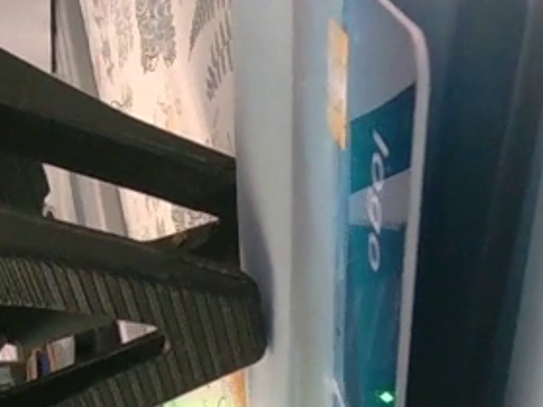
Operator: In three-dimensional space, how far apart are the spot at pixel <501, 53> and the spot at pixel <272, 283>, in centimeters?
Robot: 6.5 centimeters
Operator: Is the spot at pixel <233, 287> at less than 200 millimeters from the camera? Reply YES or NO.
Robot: YES
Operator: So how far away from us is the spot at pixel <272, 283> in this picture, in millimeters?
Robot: 138 millimeters
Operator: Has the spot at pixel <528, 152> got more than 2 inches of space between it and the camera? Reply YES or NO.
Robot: YES
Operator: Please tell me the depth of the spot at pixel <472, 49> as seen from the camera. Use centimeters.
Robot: 8.6 centimeters
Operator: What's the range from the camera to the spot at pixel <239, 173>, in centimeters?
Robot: 15.3 centimeters
